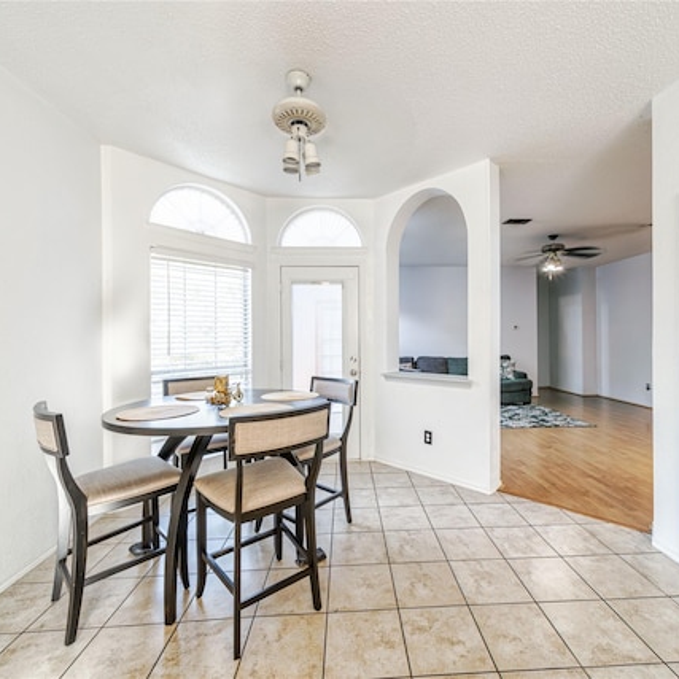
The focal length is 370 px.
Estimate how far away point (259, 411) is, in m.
2.017
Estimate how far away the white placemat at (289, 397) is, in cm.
247.5
